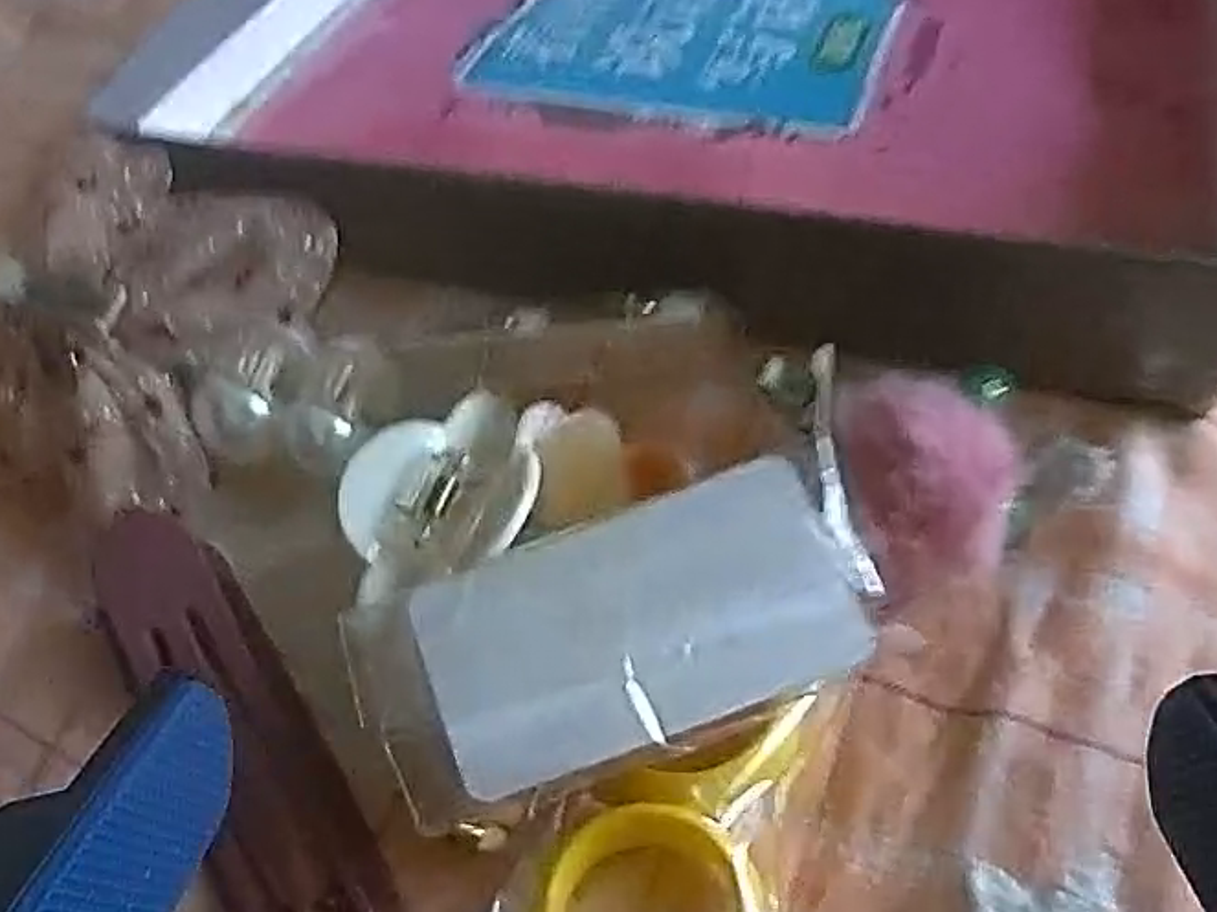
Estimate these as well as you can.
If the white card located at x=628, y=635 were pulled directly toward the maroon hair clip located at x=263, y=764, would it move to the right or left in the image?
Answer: Left.
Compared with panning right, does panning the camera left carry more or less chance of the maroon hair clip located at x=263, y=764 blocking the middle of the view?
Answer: More.
